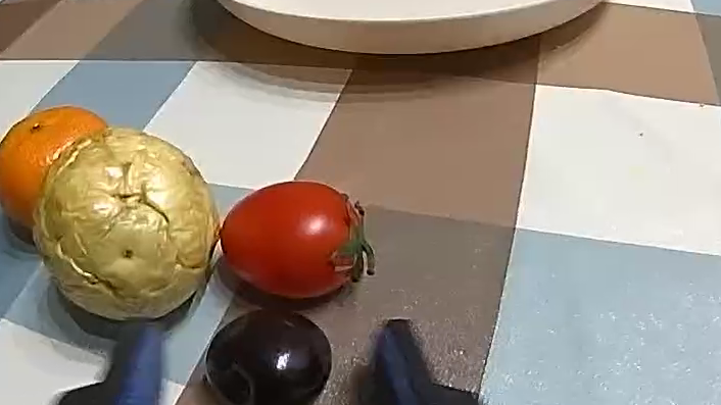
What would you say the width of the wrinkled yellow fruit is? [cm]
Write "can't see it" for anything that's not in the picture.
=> 4.3 centimetres
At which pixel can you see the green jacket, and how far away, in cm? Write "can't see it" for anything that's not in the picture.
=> can't see it
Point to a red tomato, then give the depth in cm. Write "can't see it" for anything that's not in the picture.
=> [291, 239], 13.9 centimetres
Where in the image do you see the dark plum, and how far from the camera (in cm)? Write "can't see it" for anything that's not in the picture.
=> [269, 369], 12.1 centimetres
